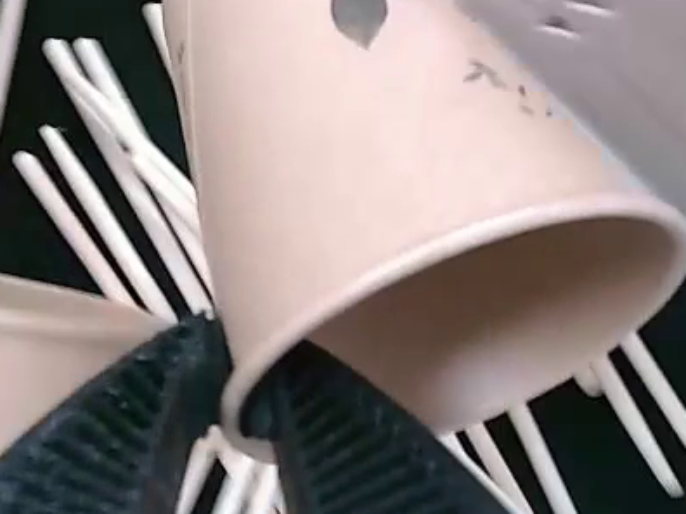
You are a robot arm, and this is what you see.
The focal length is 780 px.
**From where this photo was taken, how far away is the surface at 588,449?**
approx. 9.3 inches

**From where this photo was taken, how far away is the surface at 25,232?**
approx. 8.4 inches

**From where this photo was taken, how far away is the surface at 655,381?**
approx. 9.5 inches

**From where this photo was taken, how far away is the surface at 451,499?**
approx. 3.8 inches

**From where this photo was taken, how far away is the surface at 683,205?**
approx. 9.9 inches

